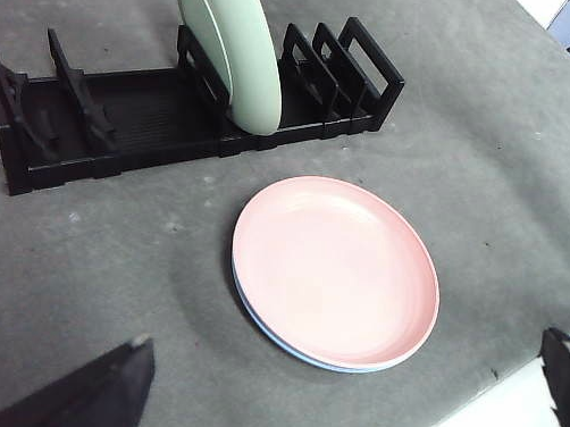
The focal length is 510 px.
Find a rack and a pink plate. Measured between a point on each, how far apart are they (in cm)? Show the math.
Rack: at (74, 125), depth ~ 47.9 cm
Pink plate: at (336, 276), depth ~ 49.3 cm
Difference across the image ~ 28.0 cm
Depth difference = 49.3 - 47.9 = 1.4 cm
Straight-line distance = sqrt(difference across the image**2 + depth difference**2) = sqrt(28.0**2 + 1.4**2) = 28.0 cm
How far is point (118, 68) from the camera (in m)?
0.55
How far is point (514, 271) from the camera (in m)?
0.60
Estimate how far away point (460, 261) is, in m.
0.57
